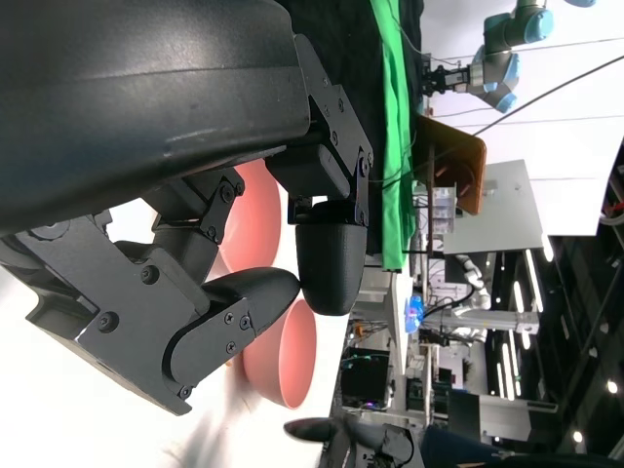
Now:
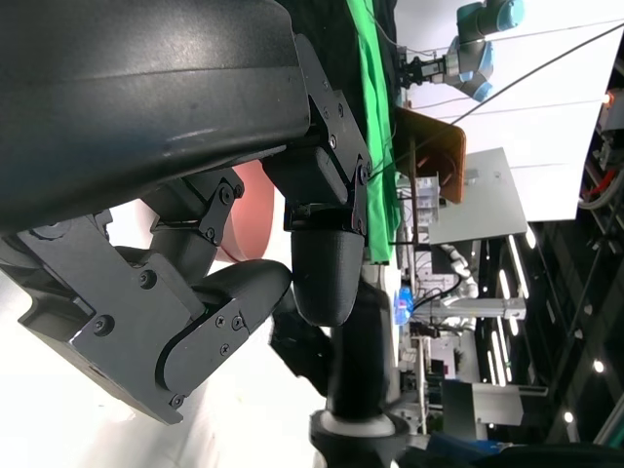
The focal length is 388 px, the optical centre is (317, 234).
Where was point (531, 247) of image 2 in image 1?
[549, 261]
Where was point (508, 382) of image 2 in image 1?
[517, 396]
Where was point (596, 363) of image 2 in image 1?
[609, 383]
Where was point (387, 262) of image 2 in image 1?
[400, 270]
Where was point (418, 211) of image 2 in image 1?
[434, 220]
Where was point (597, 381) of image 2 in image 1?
[610, 402]
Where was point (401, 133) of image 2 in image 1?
[420, 141]
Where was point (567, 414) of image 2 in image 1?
[577, 434]
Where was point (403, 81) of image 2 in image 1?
[425, 89]
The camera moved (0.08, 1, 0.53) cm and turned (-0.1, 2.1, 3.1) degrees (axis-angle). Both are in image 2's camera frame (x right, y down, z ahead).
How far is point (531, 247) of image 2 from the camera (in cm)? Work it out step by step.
Same point in image 1: (549, 261)
Lens distortion: small
With the camera's turn undone = (549, 261) rotated by (0.1, -2.1, -3.1) degrees = (531, 248)
Parallax in y = 248 − 247 = 1 px, too small to triangulate
Depth ≈ 500.1 cm
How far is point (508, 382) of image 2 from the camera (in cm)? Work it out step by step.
Same point in image 1: (517, 396)
Lens distortion: small
With the camera's turn undone = (517, 396) rotated by (0.1, -2.1, -3.1) degrees = (507, 382)
Parallax in x = 507 − 508 = -1 px, too small to triangulate
Depth ≈ 529.5 cm
